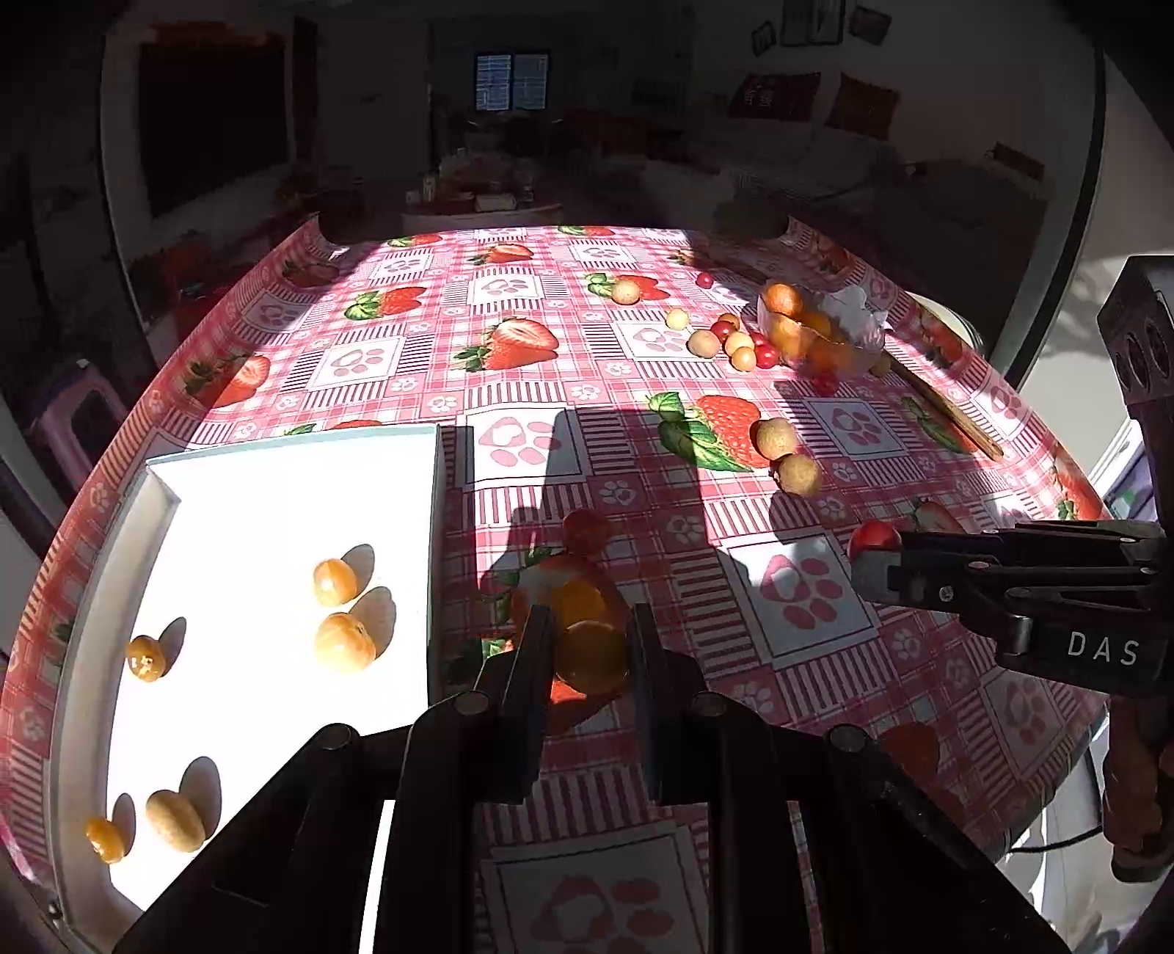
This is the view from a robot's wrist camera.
need width of the red cherry tomato seen at [585, 528]
Use millimeters. Answer in a sentence.
To fit around the red cherry tomato seen at [585, 528], the fingers should spread 22mm.
Need depth of the orange fruit seen at [593, 650] from the camera. Use millimeters. Answer in a sentence.
The range from the camera to the orange fruit seen at [593, 650] is 112mm.
